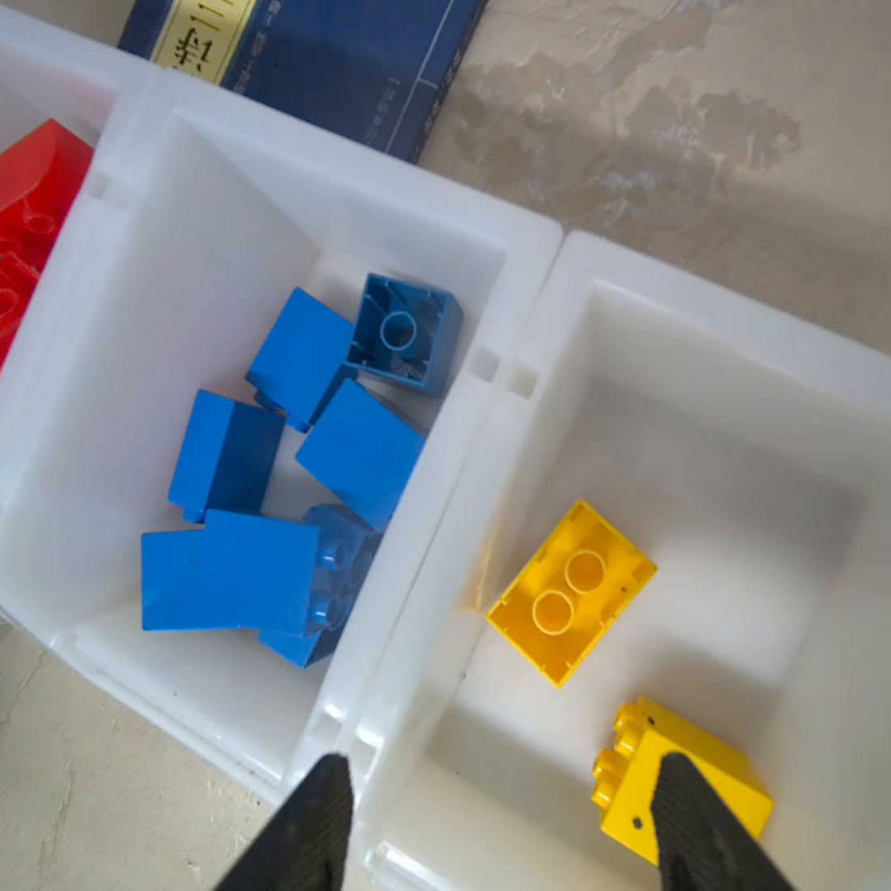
1. From the camera's view, which side of the red lego at (16, 194) should you push, left or right, to slide it toward the small blue lego at (411, 319)?
left
2. Is a left pan the correct fix for the red lego at (16, 194) being off-centre?
yes
3. To drag a selection box from the center of the yellow brick at (585, 574) to the center of the red lego at (16, 194) in top-origin pixel coordinates, would the y displacement be negative or positive?
negative
